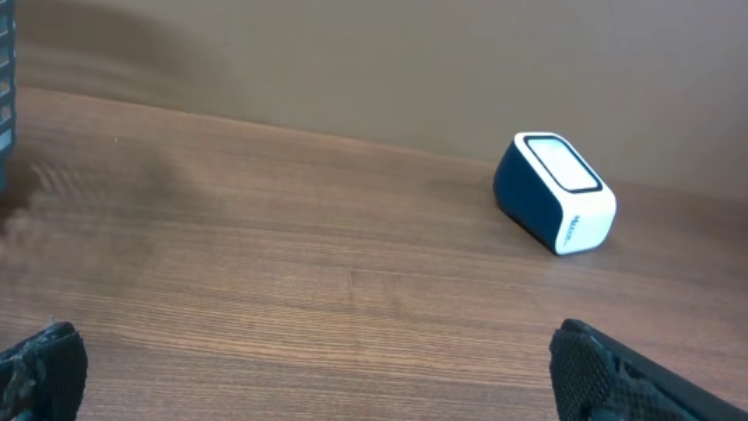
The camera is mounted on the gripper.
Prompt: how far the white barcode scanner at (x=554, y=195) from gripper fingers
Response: 42.8 centimetres.

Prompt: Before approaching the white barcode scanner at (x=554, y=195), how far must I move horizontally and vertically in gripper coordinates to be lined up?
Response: 23.3 centimetres to the right, 13.5 centimetres down.

